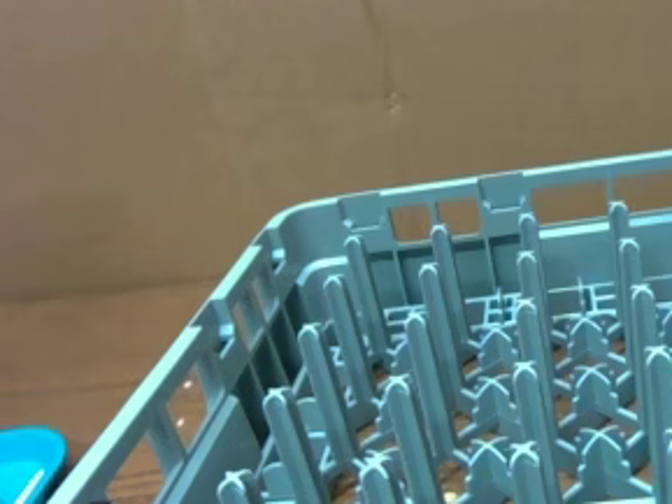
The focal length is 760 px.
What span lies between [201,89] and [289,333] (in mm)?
262

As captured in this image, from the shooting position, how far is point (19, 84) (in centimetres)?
68.9

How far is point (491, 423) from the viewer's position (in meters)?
0.40

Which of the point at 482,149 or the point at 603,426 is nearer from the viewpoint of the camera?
the point at 603,426

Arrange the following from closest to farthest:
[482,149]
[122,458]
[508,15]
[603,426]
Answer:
[122,458], [603,426], [508,15], [482,149]

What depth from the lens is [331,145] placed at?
63.0 cm

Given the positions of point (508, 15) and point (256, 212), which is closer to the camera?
point (508, 15)

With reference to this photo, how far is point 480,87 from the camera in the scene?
1.884ft

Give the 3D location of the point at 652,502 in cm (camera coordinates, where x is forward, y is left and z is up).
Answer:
(30.5, -13.6, -10.9)

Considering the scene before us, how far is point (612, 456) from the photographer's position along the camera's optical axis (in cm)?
32.6

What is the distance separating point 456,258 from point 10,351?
15.53 inches

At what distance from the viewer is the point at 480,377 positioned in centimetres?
43.8

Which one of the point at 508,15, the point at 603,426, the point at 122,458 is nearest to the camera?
the point at 122,458

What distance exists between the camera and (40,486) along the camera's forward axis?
0.46 m

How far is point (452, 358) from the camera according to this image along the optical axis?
0.44m

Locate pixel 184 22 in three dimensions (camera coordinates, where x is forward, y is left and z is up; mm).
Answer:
(622, 112, 178)

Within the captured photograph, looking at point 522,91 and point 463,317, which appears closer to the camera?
point 463,317

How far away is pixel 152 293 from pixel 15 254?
14.1 cm

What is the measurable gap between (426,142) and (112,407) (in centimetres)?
29.9

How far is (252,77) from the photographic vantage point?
0.62 m

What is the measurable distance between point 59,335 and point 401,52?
373 millimetres

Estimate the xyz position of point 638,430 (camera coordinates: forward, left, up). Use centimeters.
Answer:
(35.9, -15.2, -9.1)

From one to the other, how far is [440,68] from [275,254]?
207mm
